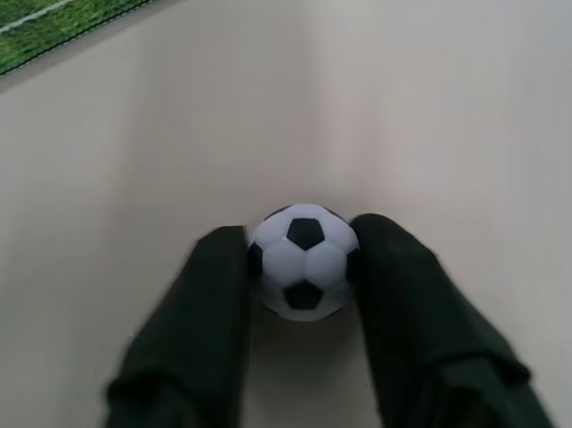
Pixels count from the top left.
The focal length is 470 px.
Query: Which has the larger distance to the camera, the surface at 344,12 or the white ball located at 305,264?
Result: The surface at 344,12.
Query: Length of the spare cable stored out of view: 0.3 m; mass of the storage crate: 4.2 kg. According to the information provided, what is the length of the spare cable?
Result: 0.3 m
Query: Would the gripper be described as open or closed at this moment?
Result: Closed around an object
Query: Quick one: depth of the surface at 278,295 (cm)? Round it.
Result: 9 cm.
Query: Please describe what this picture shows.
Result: Two dark gripper fingers are positioned on either side of a small black and white football above a plain pale surface, with part of a green grass-patterned item visible in the upper left corner.
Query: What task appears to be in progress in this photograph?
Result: The gripper appears to be picking up or placing a miniature football.
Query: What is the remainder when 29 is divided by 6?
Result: The remainder is 5.
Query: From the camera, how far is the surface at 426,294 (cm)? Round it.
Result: 7 cm.
